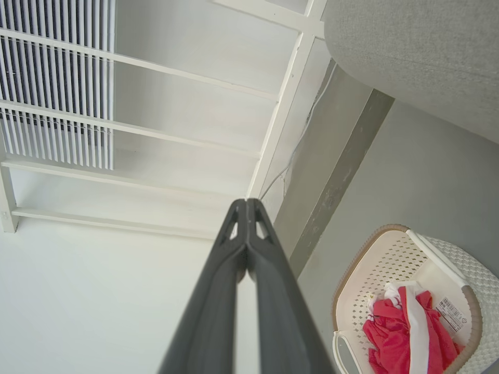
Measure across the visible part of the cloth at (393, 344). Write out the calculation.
Real size ≈ 14.8 cm
Endpoints: (369, 358), (439, 319)
Size in pixels = √((439 - 369)² + (358 - 319)²) = 80 px
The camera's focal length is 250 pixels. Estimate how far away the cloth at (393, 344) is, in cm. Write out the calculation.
Depth = focal length · real size / size in pixels = 250 · 14.8 / 80 = 46.2 cm
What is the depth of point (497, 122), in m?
0.169
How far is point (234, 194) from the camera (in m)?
1.150
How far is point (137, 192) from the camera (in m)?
1.034
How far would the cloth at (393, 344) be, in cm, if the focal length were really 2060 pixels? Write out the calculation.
Depth = focal length · real size / size in pixels = 2060 · 14.8 / 80 = 381.1 cm
